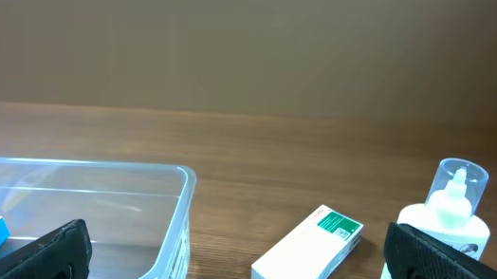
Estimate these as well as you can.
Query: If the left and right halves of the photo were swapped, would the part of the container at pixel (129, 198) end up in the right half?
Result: Yes.
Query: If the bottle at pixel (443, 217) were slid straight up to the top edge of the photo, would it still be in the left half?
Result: No.
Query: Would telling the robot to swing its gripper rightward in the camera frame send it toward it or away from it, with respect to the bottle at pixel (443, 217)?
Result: Toward it.
